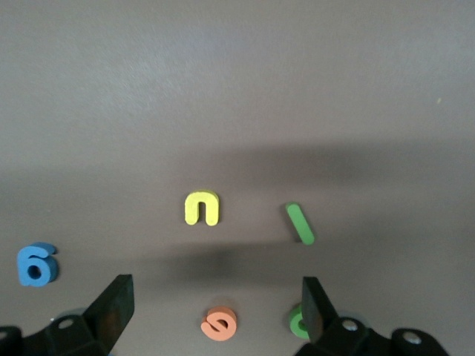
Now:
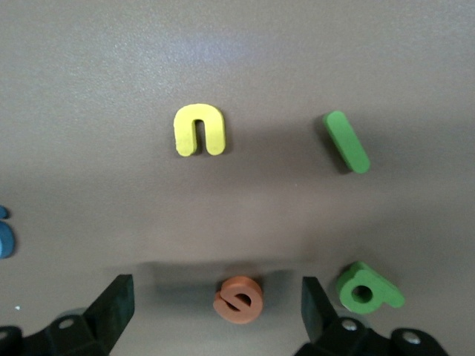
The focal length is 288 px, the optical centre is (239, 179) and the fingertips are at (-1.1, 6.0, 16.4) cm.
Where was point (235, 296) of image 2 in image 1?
[217, 321]
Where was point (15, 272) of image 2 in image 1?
[54, 292]
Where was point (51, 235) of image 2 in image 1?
[85, 268]
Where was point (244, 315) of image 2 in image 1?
[222, 335]
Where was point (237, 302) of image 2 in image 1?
[218, 325]
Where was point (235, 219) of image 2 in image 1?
[221, 267]
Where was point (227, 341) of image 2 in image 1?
[208, 353]
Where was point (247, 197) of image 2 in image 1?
[230, 252]
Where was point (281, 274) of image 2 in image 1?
[250, 308]
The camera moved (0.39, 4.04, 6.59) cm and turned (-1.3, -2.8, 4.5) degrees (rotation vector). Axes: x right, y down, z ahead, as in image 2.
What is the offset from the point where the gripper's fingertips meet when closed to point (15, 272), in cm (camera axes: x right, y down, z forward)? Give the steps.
Same point in image 1: (54, 292)
Lens distortion: small
Corrected for the turn = (54, 292) rotated by (1.3, 2.8, -4.5) degrees = (84, 294)
Parallax in x = 84 − 15 = 69 px
Pixels from centre = 84 − 239 = -155 px
Depth = (focal length × move right − pixels from centre × move ahead) / parallax = (288 × 0.39 − (-155) × 6.59) / 69 = (112.32 − (-1021.45)) / 69 = 1133.77 / 69 = 16.4 cm
Right of the camera ≈ -12.9 cm
Down from the camera ≈ 5.4 cm
From the fingertips = (right, down, depth) − fingertips = (-12.9, 5.4, 16.4) − (-1.1, 6.0, 16.4) = (-11.8, -0.6, 0.0) cm
Between the fingers? no
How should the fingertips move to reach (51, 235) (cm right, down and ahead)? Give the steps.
Same point in image 1: (85, 268)
Lens distortion: small
Corrected for the turn = (85, 268) rotated by (1.3, 2.8, -4.5) degrees = (111, 270)
Parallax in x = 111 − 51 = 60 px
Pixels from centre = 111 − 239 = -128 px
Depth = (focal length × move right − pixels from centre × move ahead) / parallax = (288 × 0.39 − (-128) × 6.59) / 60 = (112.32 − (-843.52)) / 60 = 955.84 / 60 = 15.9 cm
Right of the camera = (x − centre x) × depth / focal length = (51 − 239) × 15.9 / 288 = -10.4 cm
Down from the camera = (y − centre y) × depth / focal length = (235 − 179) × 15.9 / 288 = 3.1 cm
From the fingertips = (right, down, depth) − fingertips = (-10.4, 3.1, 15.9) − (-1.1, 6.0, 16.4) = (-9.3, -2.9, -0.5) cm
Between the fingers? no
